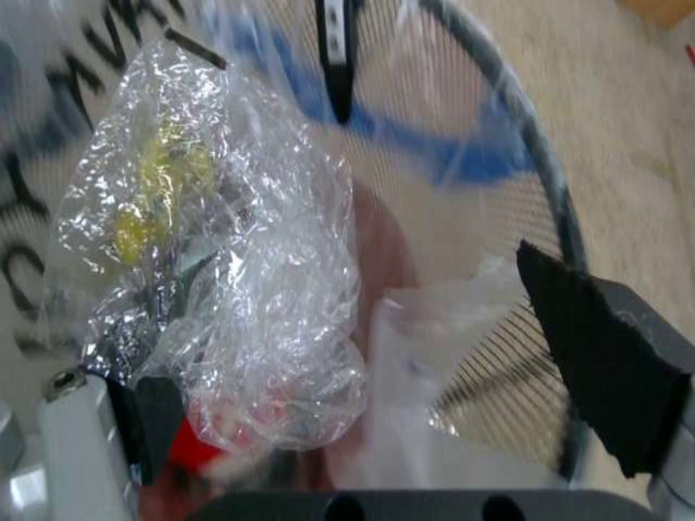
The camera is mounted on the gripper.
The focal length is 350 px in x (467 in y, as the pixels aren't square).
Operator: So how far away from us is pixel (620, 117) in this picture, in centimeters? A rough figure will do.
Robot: 95 centimetres, roughly.
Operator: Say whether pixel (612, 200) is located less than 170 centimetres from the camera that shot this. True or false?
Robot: True
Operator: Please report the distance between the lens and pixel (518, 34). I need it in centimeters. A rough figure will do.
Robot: Maybe 83 centimetres.
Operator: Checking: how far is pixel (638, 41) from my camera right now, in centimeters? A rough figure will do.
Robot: Estimated at 109 centimetres.
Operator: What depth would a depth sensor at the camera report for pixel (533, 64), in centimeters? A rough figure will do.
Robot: That's 83 centimetres.
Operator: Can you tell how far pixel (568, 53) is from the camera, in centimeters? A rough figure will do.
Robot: It's 91 centimetres away.
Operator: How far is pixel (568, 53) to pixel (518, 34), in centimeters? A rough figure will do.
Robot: ~18 centimetres
